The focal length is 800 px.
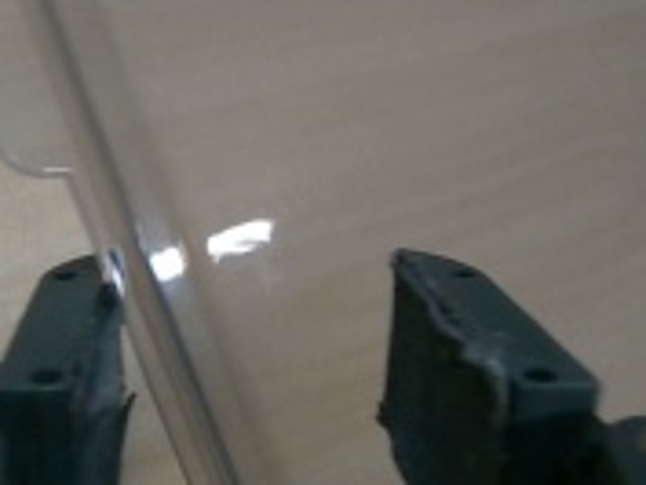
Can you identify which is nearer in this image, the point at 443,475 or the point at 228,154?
the point at 443,475

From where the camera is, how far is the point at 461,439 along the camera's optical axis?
8.0 centimetres

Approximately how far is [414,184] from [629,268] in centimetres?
5.9

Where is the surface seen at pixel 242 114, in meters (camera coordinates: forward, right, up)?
(0.156, -0.016, 0.025)

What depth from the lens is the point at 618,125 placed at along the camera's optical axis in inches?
8.56

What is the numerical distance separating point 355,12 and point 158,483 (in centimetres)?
12.0

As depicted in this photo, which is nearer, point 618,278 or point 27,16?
point 27,16

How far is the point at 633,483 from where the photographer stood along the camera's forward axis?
2.54 inches

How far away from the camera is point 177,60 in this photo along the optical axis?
6.02 inches

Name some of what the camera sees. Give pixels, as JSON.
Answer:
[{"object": "clear lid", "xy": [549, 111]}]

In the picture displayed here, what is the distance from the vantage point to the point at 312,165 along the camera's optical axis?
16.1 centimetres

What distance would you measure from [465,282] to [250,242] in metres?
0.056

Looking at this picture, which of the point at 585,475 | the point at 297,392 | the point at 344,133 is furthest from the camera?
the point at 344,133

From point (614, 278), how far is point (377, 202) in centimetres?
6.3

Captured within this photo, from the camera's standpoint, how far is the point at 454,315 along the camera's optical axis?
8.5 cm

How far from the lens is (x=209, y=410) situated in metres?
0.117

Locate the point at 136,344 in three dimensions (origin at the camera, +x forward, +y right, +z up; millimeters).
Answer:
(115, -28, -15)

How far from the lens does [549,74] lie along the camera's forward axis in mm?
212
